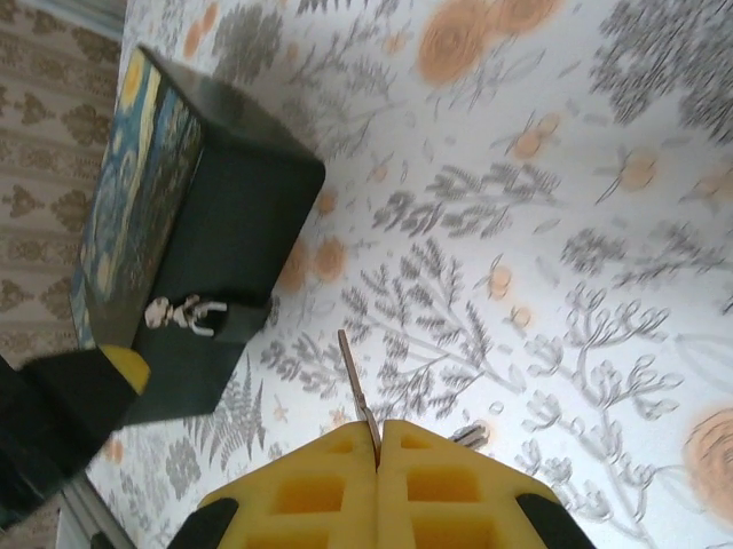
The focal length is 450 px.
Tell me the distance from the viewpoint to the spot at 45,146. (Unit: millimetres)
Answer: approx. 683 mm
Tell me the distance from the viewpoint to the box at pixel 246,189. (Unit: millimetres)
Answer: approx. 261 mm
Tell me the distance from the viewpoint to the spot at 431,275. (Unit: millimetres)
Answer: approx. 228 mm
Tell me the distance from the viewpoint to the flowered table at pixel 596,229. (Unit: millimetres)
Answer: approx. 173 mm
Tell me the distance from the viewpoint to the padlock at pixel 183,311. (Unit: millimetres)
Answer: approx. 282 mm
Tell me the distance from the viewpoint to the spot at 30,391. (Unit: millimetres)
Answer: approx. 194 mm
